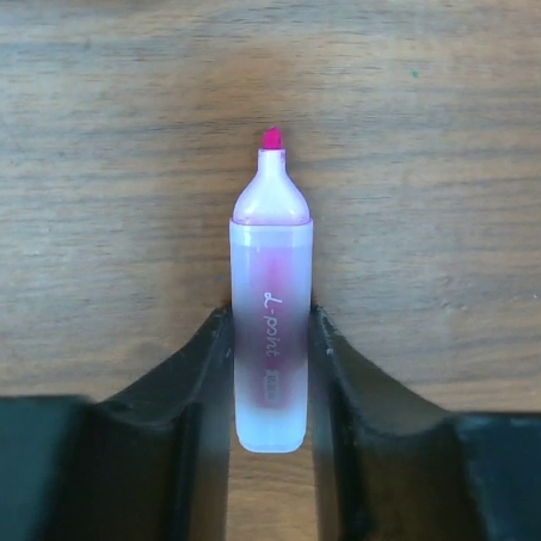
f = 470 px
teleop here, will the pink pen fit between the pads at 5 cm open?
yes
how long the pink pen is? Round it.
10 cm
